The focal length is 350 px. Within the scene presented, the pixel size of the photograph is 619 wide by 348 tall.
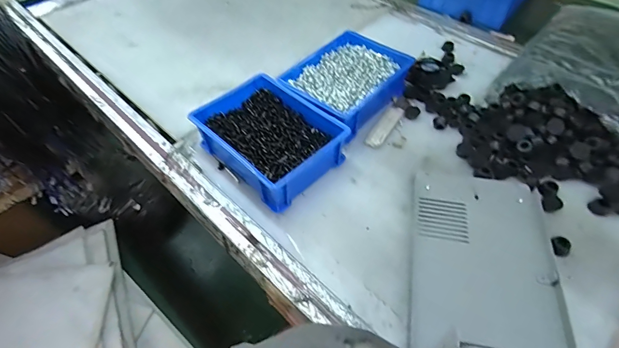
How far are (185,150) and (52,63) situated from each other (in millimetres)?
424

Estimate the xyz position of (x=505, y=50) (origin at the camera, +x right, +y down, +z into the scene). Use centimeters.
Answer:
(38.5, -24.4, 68.9)

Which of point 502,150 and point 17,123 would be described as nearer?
point 502,150

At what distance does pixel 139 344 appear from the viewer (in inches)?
36.19

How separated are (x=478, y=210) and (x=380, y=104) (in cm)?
23.4

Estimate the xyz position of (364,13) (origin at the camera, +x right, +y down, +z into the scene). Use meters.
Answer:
(0.126, -0.366, 0.797)

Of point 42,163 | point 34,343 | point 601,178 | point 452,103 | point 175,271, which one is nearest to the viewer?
point 601,178

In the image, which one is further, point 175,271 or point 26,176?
point 175,271

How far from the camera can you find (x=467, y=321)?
0.375 meters

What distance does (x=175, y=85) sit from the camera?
26.55 inches

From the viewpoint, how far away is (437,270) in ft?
1.351

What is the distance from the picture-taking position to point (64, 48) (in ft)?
2.528

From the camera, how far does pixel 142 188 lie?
1267mm

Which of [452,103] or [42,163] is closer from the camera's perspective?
[452,103]

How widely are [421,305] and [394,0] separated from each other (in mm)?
705

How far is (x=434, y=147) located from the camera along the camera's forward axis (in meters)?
0.539

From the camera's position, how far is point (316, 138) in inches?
20.18

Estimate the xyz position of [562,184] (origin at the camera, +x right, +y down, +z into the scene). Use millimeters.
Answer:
(345, 14, 477)

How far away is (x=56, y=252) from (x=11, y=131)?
358 millimetres

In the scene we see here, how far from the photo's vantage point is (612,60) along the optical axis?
54.1 centimetres

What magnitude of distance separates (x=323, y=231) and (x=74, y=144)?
0.936m

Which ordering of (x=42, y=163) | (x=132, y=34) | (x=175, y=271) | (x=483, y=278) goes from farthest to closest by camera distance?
1. (x=175, y=271)
2. (x=42, y=163)
3. (x=132, y=34)
4. (x=483, y=278)

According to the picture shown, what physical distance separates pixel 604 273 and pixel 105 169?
145.9 centimetres
